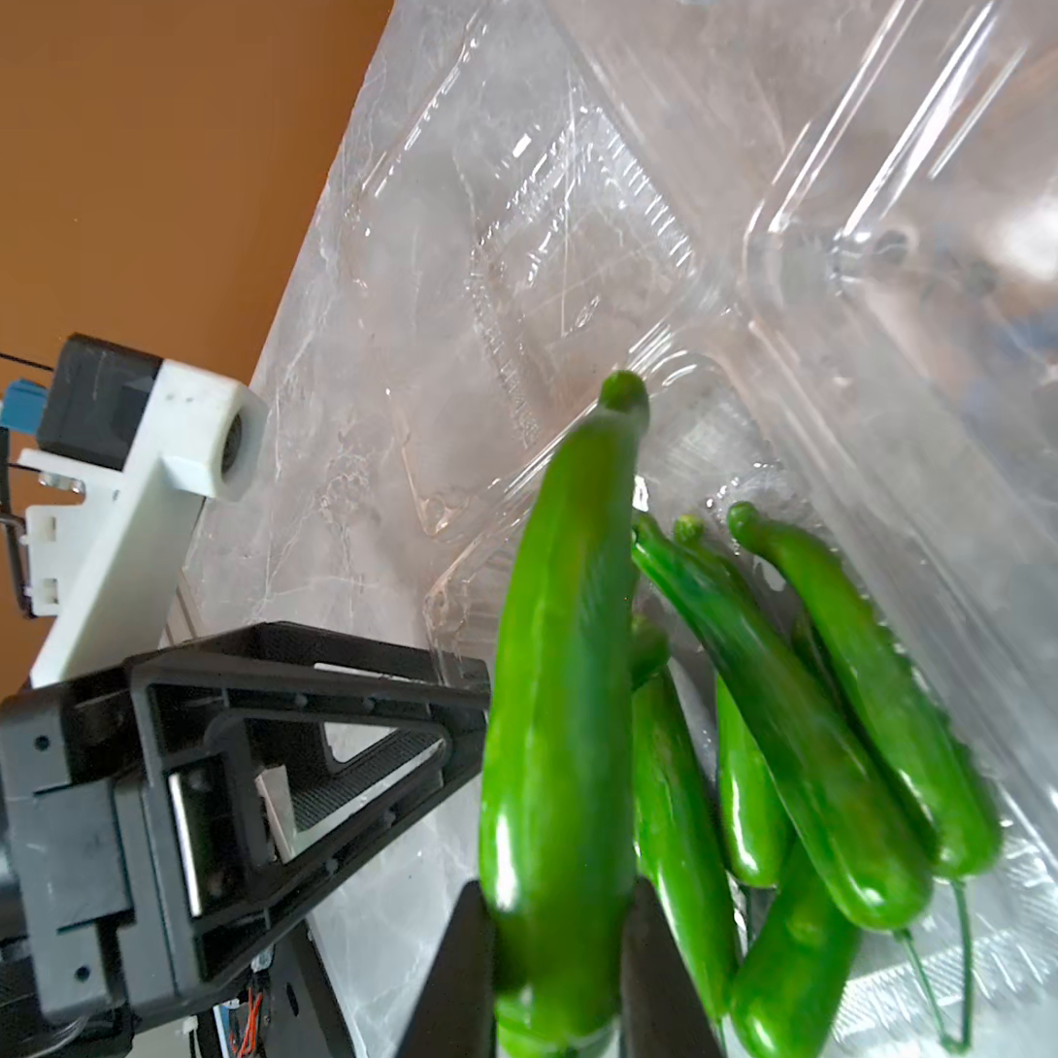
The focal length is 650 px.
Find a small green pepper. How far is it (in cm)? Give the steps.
Location: (904, 723)
Edges: (844, 696), (906, 659)
Size in the image = sqrt((906 - 844)**2 + (696 - 659)**2) = 72 px
Actual size ~ 1.7 cm
Depth = focal length * actual size / size in the image = 650 * 1.7 / 72 = 15.3 cm
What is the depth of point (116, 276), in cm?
43.8
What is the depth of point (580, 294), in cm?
27.0
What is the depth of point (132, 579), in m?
0.184
